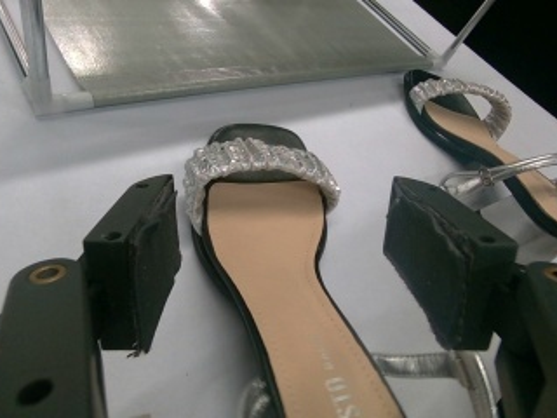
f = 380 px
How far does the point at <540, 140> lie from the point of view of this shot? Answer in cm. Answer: 48.9
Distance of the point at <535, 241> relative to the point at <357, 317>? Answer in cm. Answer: 15.9
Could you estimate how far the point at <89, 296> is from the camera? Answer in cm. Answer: 7.0
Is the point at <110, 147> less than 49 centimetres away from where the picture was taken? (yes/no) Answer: Yes
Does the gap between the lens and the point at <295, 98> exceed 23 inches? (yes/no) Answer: No
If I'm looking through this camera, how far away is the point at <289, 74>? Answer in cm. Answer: 34.8
